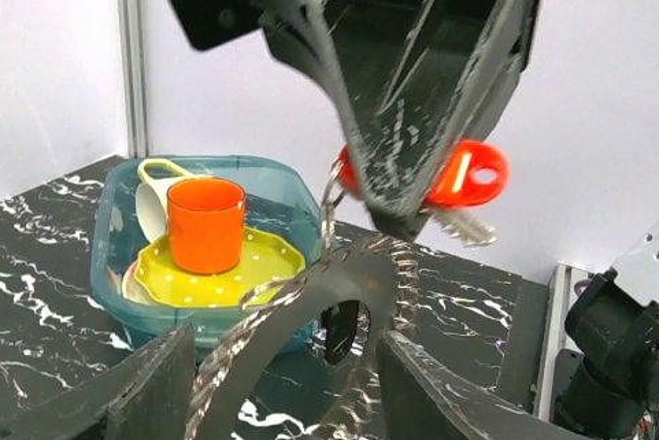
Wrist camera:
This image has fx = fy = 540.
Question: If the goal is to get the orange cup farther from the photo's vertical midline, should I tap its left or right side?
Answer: Right.

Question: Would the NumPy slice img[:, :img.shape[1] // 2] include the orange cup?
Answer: Yes.

